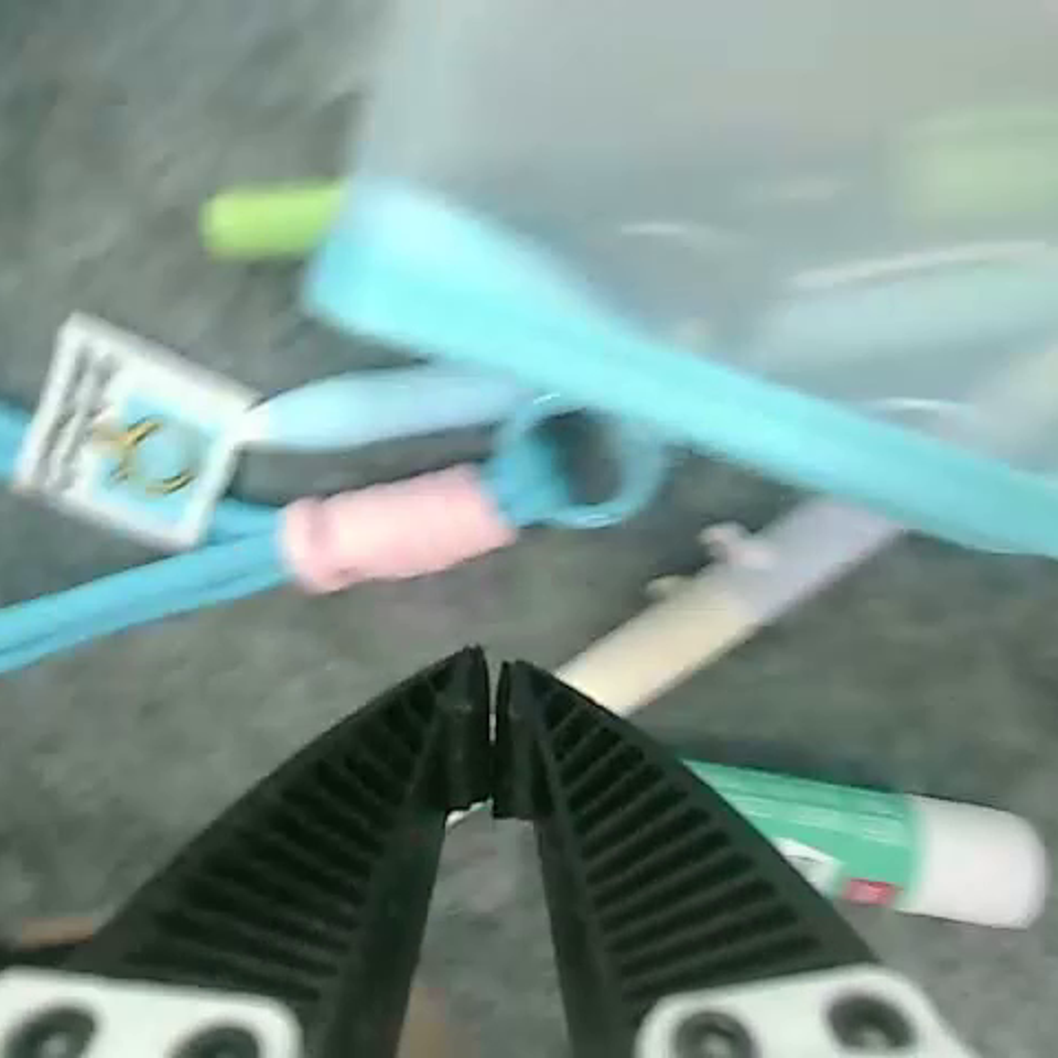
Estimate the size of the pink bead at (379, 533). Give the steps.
Physical size ≈ 3.5 cm
Endpoints: (285, 553), (494, 509)
Size in pixels = √((494 − 285)² + (553 − 509)²) = 214 px
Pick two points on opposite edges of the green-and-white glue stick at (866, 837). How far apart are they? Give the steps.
Physical size ≈ 1.9 cm
Endpoints: (856, 901), (874, 792)
Size in pixels = √((874 − 856)² + (901 − 792)²) = 110 px
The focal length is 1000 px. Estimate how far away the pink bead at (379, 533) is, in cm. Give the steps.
Distance from the camera = focal length × physical size ÷ size in pixels = 1000 × 3.5 ÷ 214 = 16.4 cm
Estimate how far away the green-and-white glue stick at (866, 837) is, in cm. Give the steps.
Distance from the camera = focal length × physical size ÷ size in pixels = 1000 × 1.9 ÷ 110 = 17.3 cm
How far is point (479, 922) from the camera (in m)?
0.192
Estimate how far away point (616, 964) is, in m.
0.084
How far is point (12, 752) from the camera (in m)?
0.178
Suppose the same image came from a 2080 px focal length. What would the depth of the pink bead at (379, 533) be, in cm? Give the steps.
Distance from the camera = focal length × physical size ÷ size in pixels = 2080 × 3.5 ÷ 214 = 34.0 cm
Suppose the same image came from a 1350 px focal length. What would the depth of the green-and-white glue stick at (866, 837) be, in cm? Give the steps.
Distance from the camera = focal length × physical size ÷ size in pixels = 1350 × 1.9 ÷ 110 = 23.3 cm
